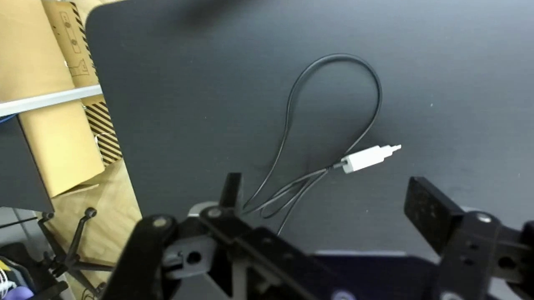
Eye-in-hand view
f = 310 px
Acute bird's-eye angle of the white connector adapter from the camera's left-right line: 30°
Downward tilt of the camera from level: 62°
